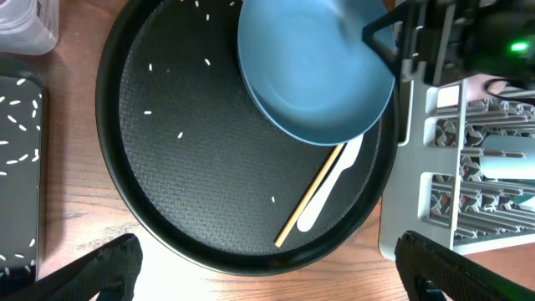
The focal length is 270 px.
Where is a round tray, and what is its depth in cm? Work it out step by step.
Location: (212, 172)
Opposite edges: (101, 58), (360, 225)
Span in the image = sqrt((360 - 101)^2 + (225 - 58)^2) = 308 px
True span ≈ 34.1 cm
Distance from the camera = focal length * true span / span in the image = 270 * 34.1 / 308 = 29.9 cm
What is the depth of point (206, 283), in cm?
29.5
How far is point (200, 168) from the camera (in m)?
0.284
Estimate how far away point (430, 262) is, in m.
0.077
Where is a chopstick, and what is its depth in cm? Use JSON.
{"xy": [305, 200], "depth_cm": 33.6}
